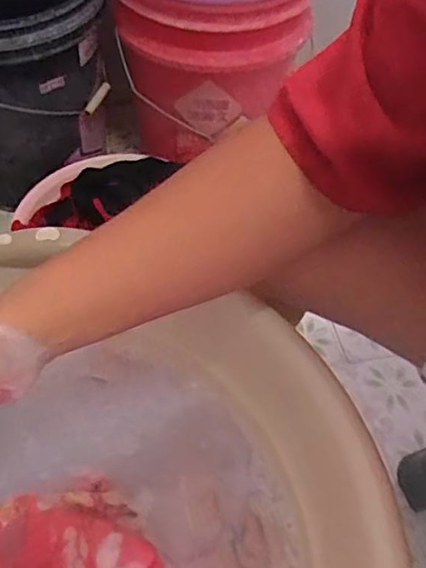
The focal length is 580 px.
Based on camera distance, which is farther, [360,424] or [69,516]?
[69,516]

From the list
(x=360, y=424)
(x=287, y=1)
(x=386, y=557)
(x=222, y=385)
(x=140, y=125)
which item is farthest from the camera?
(x=140, y=125)

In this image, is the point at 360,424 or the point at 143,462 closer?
the point at 360,424

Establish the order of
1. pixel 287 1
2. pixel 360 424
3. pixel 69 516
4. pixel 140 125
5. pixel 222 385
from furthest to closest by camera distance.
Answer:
pixel 140 125
pixel 287 1
pixel 222 385
pixel 69 516
pixel 360 424

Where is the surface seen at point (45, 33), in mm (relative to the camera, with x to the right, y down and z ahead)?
(-233, -348, 771)

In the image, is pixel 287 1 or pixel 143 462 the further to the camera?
pixel 287 1

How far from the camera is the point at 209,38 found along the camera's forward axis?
78.6cm

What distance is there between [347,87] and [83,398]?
0.31m

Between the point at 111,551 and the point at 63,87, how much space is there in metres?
0.70

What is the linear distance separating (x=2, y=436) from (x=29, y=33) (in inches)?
22.07

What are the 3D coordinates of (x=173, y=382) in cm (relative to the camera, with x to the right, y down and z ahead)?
(-3.2, 7.8, 47.2)

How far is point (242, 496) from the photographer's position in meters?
0.43

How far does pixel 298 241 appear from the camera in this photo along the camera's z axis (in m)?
0.34

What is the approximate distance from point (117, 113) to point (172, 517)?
1031mm

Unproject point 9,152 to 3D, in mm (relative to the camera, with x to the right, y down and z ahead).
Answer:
(-338, -218, 935)

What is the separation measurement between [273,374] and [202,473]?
3.80 inches

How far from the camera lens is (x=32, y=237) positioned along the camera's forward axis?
0.43m

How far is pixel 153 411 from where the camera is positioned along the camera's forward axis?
1.520 ft

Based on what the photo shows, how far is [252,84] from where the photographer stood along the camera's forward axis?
2.882ft

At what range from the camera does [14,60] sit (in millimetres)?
772

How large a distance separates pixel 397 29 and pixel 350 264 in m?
0.18

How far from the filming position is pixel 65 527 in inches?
16.09

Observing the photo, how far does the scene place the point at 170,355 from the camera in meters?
0.48
